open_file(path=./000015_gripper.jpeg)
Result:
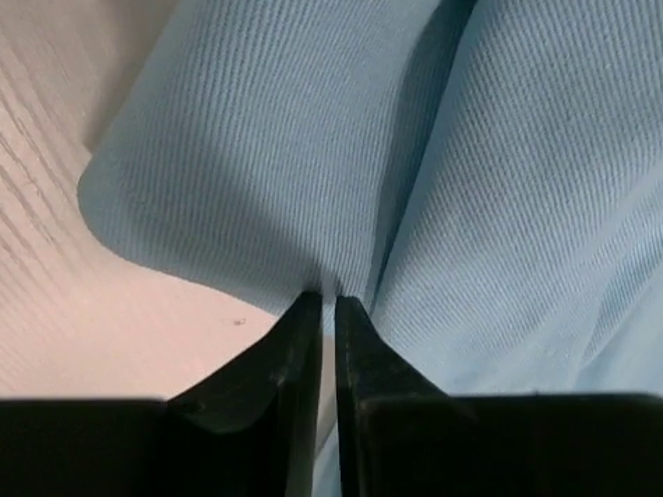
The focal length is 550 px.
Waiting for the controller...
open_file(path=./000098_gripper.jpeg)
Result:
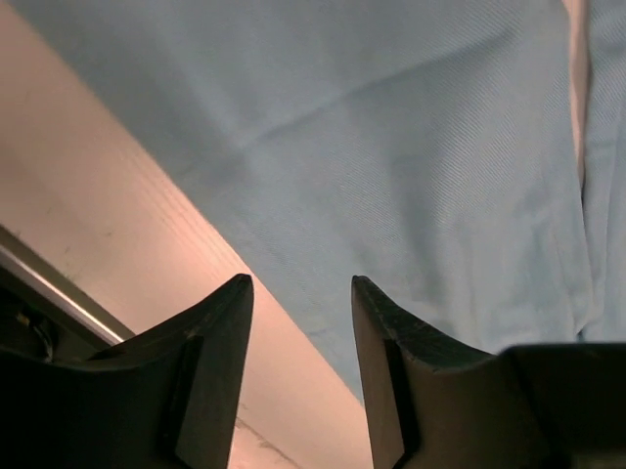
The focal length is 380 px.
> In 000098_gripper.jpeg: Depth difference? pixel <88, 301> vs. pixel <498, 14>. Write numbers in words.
six centimetres
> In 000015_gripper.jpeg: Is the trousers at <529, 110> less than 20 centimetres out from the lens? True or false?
true
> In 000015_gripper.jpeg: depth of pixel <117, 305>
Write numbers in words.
sixteen centimetres
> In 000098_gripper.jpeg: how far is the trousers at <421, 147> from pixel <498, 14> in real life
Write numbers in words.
seven centimetres
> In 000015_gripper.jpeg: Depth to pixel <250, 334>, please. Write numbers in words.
nineteen centimetres
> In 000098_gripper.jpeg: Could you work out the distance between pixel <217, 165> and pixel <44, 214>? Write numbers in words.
nine centimetres
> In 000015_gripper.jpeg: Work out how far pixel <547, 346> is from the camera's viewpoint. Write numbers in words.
twenty-one centimetres
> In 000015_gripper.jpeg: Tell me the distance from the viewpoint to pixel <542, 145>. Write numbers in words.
twelve centimetres
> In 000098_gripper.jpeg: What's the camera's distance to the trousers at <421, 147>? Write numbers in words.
twenty-one centimetres
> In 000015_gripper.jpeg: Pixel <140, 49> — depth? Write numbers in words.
twelve centimetres
